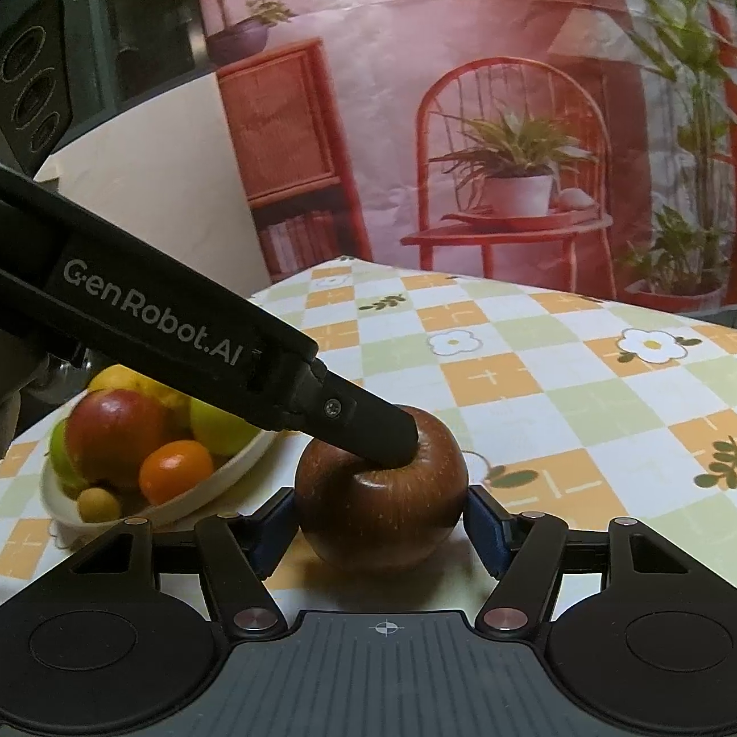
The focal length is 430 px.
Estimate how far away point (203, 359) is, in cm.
7.0
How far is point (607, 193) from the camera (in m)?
0.730
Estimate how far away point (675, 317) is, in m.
0.300
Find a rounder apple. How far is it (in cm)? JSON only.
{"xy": [367, 517], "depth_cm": 11.5}
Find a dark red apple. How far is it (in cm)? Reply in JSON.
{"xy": [115, 427], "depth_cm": 19.8}
